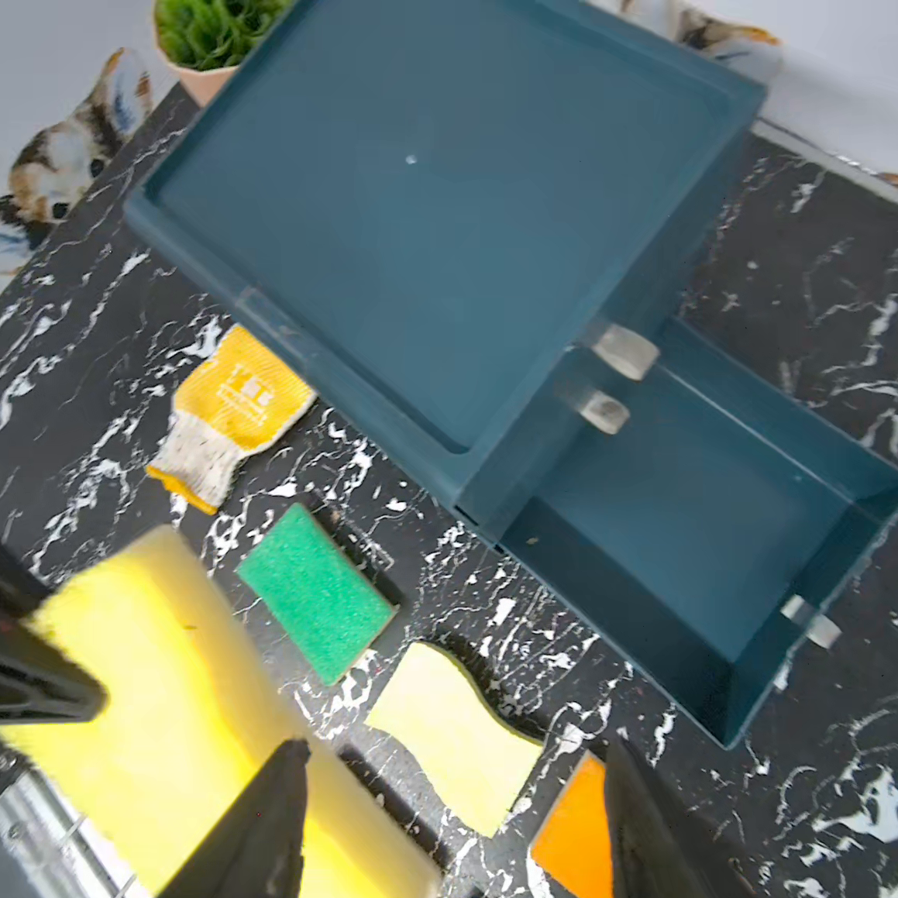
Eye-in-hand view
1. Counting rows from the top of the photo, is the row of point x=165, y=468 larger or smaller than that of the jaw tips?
smaller
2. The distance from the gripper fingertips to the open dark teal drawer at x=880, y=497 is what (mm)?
352 millimetres
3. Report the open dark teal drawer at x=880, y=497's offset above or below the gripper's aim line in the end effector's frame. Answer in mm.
down by 71 millimetres
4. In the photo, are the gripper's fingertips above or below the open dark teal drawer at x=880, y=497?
below
